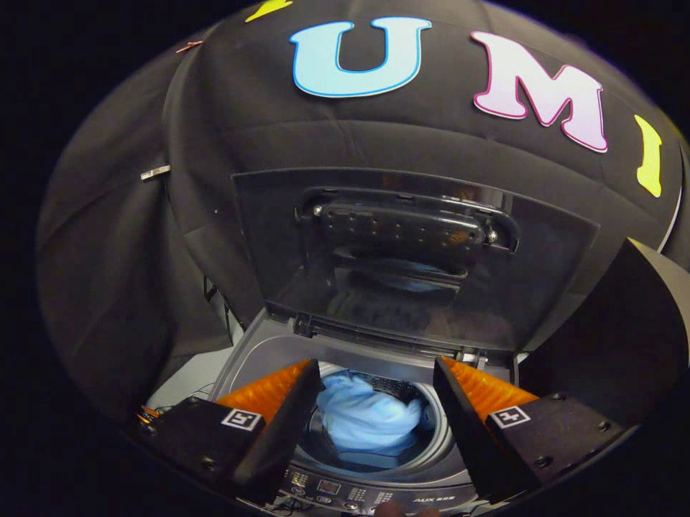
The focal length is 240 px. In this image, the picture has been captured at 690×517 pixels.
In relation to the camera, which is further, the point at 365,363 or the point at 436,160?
the point at 436,160

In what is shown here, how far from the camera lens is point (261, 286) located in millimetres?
305

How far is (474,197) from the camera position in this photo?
15.7 centimetres

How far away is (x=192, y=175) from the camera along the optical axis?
640 millimetres

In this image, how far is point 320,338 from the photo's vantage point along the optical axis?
0.930ft

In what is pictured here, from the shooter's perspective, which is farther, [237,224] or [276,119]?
[237,224]

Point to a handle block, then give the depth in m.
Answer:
[409, 227], 0.188 m

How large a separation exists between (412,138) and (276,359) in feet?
1.662

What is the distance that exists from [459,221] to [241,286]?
3.088 feet

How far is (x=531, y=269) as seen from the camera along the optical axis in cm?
16.7

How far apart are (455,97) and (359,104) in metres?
0.197

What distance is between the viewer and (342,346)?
27.0cm

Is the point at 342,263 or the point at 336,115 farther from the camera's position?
the point at 336,115

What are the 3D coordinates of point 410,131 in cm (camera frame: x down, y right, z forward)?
(-29.8, 12.0, 40.0)

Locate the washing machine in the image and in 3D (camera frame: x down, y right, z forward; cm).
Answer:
[258, 344], at (12.8, -12.0, 28.1)

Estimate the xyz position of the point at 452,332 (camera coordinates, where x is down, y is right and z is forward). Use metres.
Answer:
(0.100, 0.123, 0.240)

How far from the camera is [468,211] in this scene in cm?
16.4

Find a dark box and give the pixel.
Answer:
(632, 323)

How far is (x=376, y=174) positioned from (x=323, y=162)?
1.246ft

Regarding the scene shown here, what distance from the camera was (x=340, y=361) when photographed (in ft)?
0.871
